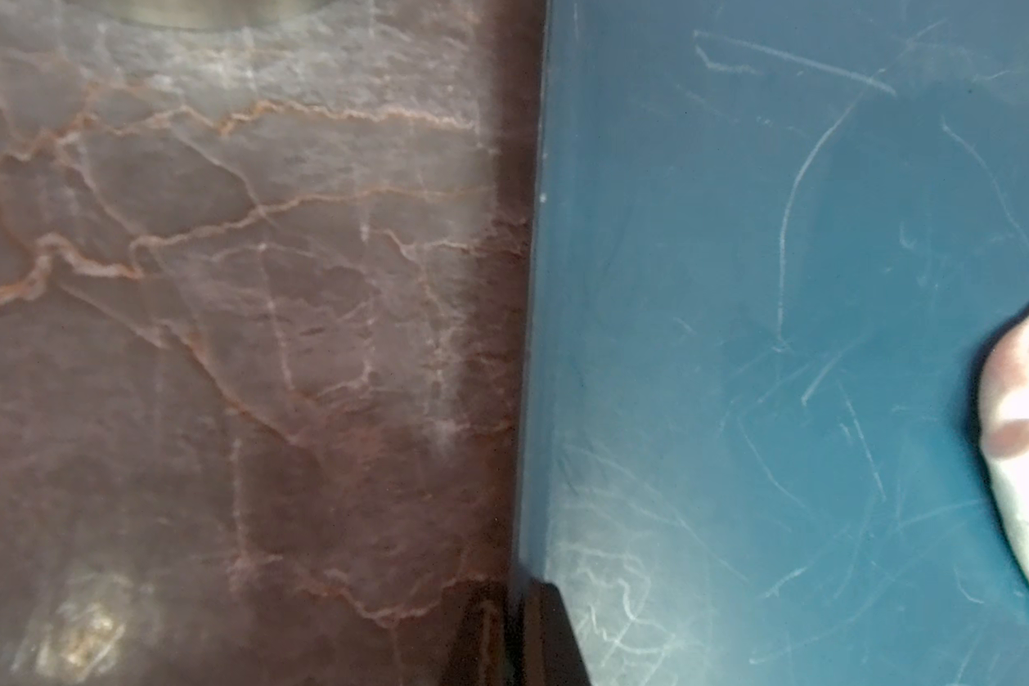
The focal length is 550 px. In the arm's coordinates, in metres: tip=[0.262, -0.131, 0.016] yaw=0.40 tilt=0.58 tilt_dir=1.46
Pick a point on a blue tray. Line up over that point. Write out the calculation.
Blue tray: at (925, 53)
Spot straight below the gripper: (510, 605)
Gap right in the picture ≈ 0.094 m
Gap up in the picture ≈ 0.101 m
Picture right, in the arm's axes = (cos(yaw), sin(yaw)) = (cos(0.40), sin(0.40)) = (0.921, 0.389)
Picture up, in the arm's axes = (-sin(yaw), cos(yaw)) = (-0.389, 0.921)
Move = gap right · picture right + gap up · picture up = 0.094 · (0.921, 0.389) + 0.101 · (-0.389, 0.921) = (0.047, 0.130) m
Goal = tip + move = (0.262, -0.131) + (0.047, 0.130) = (0.309, -0.001) m
Distance to move = √(0.047² + 0.130²) = 0.138 m
Lined up before the move (within 0.02 m)? 0.138 ≥ 0.02, so no
